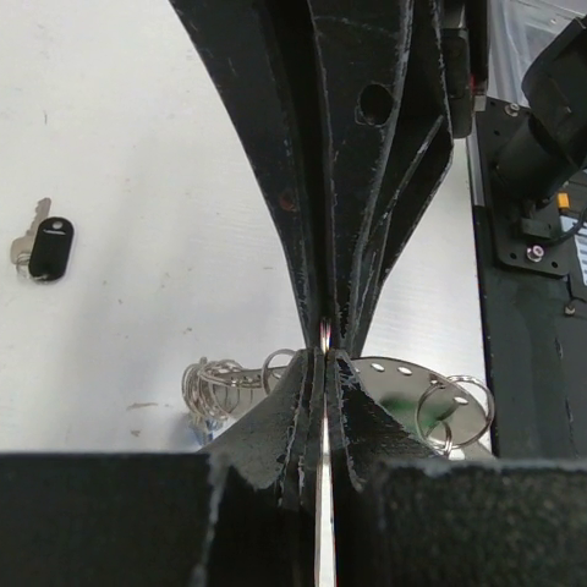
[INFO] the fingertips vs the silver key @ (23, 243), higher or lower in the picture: lower
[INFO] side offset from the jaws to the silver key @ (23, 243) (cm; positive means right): -19.8
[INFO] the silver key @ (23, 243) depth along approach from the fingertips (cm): 16.3
